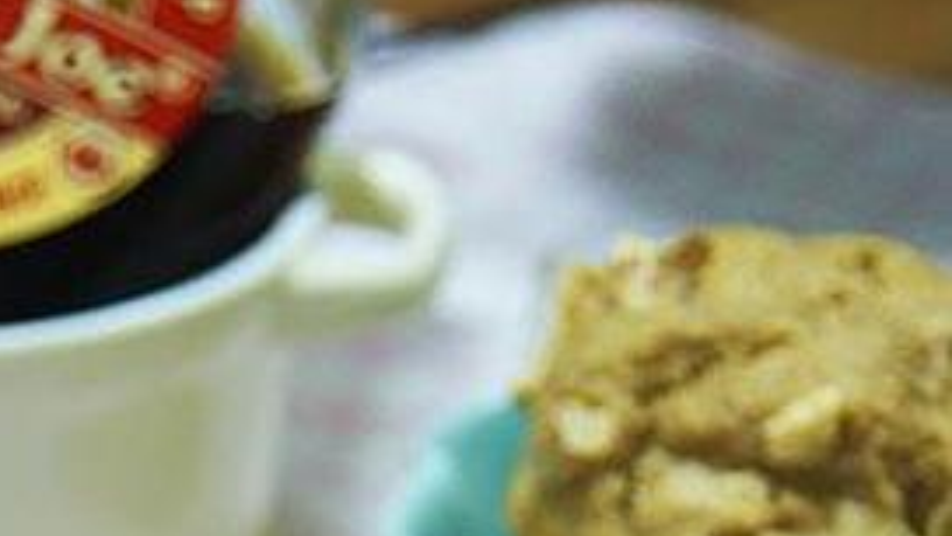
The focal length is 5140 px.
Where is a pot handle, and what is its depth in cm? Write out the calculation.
Position in the image: (376, 257)
Edge pixels: (313, 338), (411, 155)
Span in the image = √((411 - 313)² + (338 - 155)²) = 208 px
Physical span ≈ 2.8 cm
Depth = focal length · physical span / span in the image = 5140 · 2.8 / 208 = 69.2 cm
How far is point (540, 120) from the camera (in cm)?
86.8
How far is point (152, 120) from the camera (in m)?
0.672
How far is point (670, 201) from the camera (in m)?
0.844
